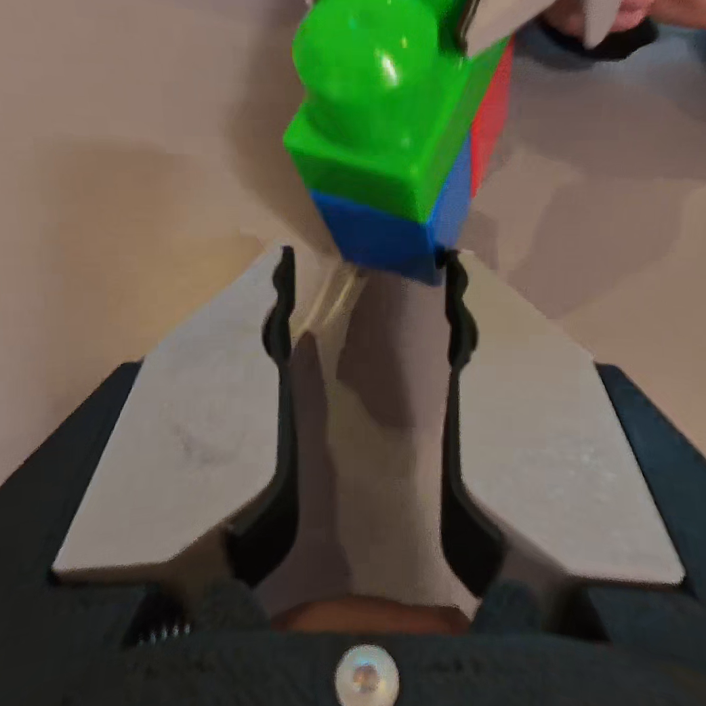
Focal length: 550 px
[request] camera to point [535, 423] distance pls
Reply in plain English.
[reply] As far as I can tell, point [535, 423] is 8.2 centimeters from the camera.
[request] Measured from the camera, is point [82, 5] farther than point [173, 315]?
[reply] Yep.
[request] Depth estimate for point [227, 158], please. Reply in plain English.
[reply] In camera coordinates, point [227, 158] has a depth of 19.7 centimeters.
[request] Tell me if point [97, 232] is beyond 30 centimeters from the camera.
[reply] Nope.
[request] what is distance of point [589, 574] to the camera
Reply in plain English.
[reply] In this image, the depth of point [589, 574] is roughly 6.5 centimeters.
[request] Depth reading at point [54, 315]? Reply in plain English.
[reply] Point [54, 315] is at a depth of 17.4 centimeters.
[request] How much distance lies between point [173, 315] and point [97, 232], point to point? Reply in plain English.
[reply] The actual distance between point [173, 315] and point [97, 232] is close to 4.1 centimeters.
